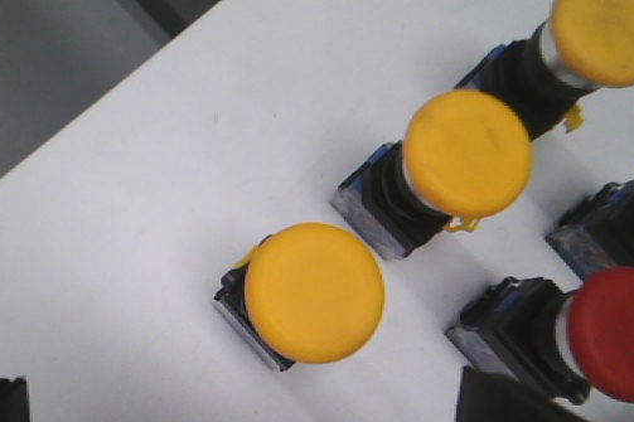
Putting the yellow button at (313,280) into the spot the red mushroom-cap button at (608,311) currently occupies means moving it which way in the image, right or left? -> Right
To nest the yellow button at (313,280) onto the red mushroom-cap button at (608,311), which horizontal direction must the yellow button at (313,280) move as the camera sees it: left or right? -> Right
